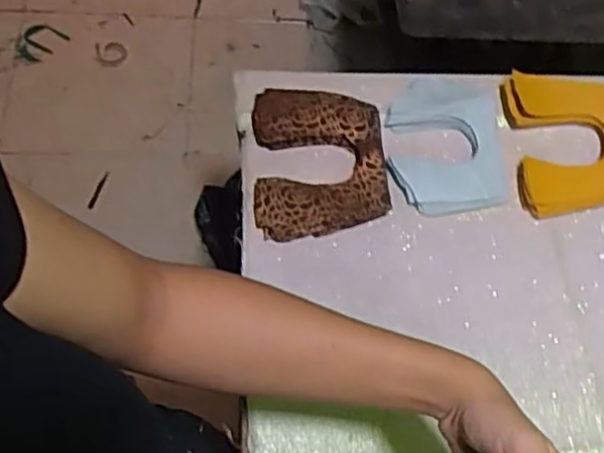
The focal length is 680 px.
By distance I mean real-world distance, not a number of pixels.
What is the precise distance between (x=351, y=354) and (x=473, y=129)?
398 mm

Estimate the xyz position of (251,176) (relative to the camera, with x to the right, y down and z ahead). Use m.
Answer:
(-0.049, -0.049, 0.724)

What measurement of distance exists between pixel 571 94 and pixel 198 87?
1.185m

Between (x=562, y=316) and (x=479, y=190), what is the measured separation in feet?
0.511

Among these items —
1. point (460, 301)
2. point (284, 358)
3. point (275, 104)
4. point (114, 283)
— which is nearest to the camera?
point (114, 283)

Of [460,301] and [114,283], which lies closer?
[114,283]

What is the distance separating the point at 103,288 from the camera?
1.164 ft

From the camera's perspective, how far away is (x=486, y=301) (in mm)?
660

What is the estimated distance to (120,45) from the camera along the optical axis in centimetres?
177.6

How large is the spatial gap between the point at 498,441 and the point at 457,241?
354mm

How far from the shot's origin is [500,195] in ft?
2.317

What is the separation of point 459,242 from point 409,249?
5.3 cm

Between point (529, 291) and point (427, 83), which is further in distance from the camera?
point (427, 83)

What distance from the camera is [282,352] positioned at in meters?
0.406

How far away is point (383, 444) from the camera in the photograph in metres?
0.592

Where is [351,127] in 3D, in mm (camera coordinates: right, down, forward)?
(54, -102, 722)

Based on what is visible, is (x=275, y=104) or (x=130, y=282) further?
(x=275, y=104)

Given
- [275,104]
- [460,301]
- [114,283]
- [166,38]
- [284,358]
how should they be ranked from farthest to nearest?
[166,38], [275,104], [460,301], [284,358], [114,283]

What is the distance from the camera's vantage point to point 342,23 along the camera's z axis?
1764 millimetres

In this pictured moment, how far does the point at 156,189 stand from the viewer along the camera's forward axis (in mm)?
1689

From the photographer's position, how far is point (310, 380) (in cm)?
40.8

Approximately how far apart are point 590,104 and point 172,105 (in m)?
1.193

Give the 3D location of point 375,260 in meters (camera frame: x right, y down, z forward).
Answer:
(0.075, 0.035, 0.687)
